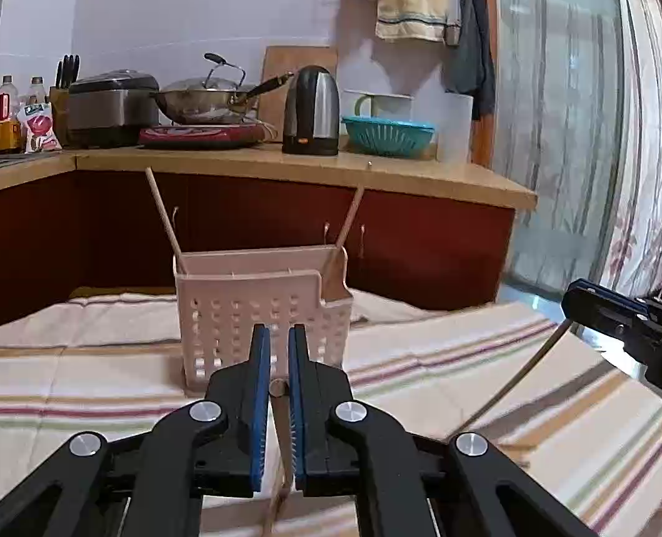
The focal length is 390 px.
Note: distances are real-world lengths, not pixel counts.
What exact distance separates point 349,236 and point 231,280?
515 mm

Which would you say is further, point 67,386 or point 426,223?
point 426,223

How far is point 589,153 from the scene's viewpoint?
135.7cm

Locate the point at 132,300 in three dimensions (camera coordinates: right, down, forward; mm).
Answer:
(-323, 56, 574)

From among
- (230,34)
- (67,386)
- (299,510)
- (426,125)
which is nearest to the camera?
(299,510)

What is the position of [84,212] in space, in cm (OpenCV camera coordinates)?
(-66.8, -14.6, 88.6)

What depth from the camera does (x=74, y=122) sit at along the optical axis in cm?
90.4

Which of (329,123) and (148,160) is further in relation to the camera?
(329,123)

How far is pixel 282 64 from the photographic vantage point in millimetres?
1194

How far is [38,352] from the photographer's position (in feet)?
1.262

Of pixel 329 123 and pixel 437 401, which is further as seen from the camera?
pixel 329 123

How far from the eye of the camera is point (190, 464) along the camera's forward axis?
62 millimetres

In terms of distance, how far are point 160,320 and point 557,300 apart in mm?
1708

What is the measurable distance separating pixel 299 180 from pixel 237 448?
750mm

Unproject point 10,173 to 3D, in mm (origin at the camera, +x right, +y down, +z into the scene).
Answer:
(-693, -200, 606)

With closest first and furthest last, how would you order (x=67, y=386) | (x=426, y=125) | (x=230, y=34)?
1. (x=67, y=386)
2. (x=426, y=125)
3. (x=230, y=34)

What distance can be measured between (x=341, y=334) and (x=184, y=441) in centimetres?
36.3

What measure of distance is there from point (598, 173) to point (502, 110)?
0.547 meters

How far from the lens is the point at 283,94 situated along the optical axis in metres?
1.189

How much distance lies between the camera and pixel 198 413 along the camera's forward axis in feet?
0.246

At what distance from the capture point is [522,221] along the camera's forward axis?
1513 millimetres

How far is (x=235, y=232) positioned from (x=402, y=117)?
609mm

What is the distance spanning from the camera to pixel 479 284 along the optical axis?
33.13 inches
